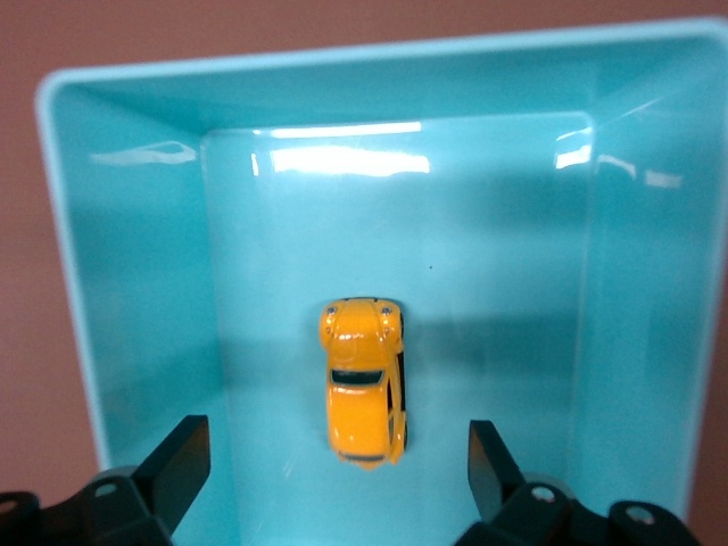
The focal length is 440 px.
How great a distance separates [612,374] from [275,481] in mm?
223

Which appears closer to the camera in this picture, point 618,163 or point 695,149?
point 695,149

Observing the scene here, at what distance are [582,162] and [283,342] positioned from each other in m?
0.201

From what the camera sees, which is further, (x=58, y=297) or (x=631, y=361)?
(x=58, y=297)

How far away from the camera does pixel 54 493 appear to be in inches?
13.41

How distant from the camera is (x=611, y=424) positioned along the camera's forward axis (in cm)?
21.8

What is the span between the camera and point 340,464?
0.292m

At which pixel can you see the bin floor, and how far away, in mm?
(512,286), 249 mm

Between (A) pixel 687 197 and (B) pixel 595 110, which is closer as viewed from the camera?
(A) pixel 687 197

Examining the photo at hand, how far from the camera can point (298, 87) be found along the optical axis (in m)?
0.174

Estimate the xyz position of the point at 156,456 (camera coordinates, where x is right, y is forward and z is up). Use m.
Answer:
(-0.059, 0.122, -0.050)

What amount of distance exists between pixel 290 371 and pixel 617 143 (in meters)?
0.221

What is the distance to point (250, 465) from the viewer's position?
11.89 inches

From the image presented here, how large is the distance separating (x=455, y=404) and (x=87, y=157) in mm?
231

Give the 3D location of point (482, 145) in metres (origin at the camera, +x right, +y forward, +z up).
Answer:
(0.062, 0.235, 0.071)

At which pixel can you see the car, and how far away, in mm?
[364,396], 237 mm

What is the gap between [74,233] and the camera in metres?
0.179

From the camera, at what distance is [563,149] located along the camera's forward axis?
8.97 inches

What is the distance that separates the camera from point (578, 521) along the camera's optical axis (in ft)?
0.329
